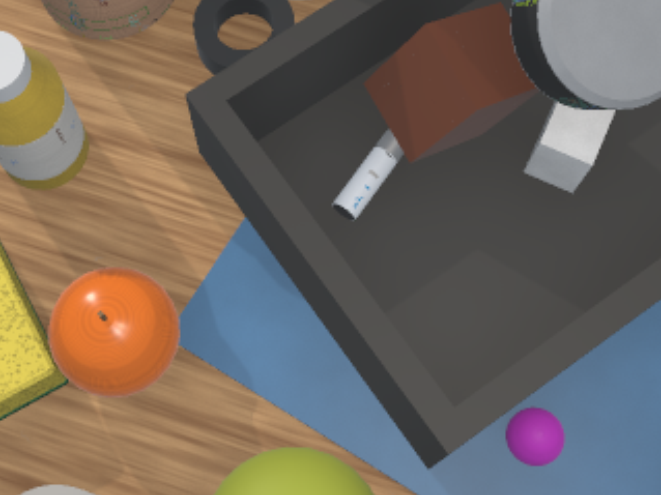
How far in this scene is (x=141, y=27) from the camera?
584 mm

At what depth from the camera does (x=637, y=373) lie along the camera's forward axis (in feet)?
1.791

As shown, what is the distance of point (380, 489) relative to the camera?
1.735ft

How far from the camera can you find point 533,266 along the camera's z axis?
1.826 ft

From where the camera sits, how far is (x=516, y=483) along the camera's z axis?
52.9cm

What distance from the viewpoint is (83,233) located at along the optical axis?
1.838 feet

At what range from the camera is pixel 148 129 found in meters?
0.578

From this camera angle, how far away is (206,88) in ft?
1.644
